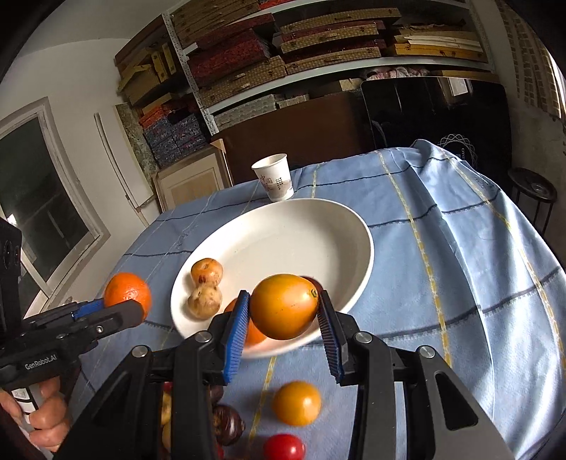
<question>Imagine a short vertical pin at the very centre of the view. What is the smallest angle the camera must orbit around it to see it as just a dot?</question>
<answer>~58 degrees</answer>
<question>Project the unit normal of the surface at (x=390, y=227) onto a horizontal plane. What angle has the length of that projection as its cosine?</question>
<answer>~90 degrees</answer>
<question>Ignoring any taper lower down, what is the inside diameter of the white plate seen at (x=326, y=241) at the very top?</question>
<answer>~25.0cm</answer>
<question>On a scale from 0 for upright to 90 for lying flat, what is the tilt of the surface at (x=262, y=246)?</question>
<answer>~87 degrees</answer>
